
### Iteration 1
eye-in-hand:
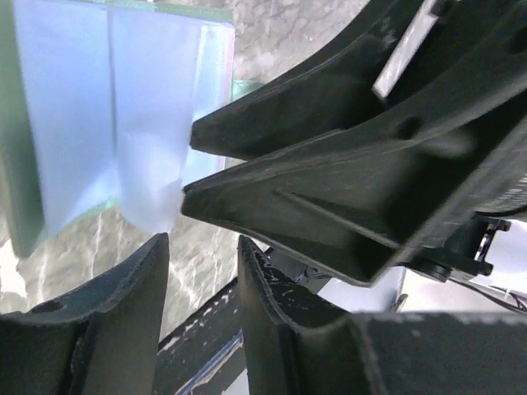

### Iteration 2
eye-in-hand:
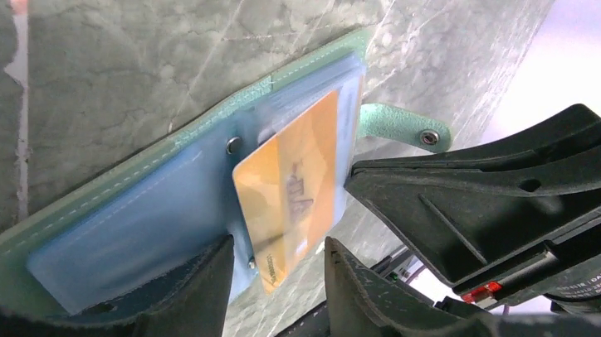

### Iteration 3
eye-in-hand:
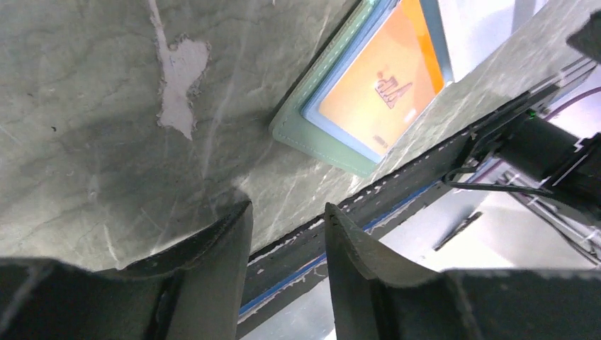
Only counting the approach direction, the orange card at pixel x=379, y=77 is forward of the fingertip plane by 32 millimetres.
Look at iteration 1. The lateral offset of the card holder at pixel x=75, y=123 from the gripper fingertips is 61 millimetres to the left.
